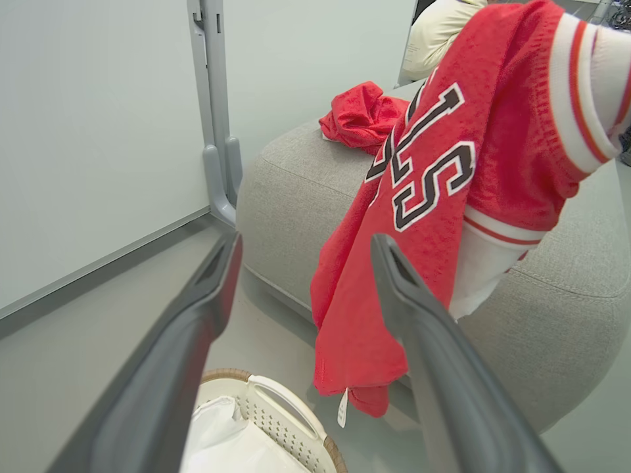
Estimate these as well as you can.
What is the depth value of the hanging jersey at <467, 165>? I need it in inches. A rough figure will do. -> 7in
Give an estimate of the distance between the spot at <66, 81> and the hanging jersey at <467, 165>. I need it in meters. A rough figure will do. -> 0.60m
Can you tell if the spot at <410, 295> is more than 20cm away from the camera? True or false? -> false
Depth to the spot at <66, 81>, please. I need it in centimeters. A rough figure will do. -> 48cm
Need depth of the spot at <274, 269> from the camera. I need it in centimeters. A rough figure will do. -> 56cm
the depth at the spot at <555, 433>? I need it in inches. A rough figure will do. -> 21in
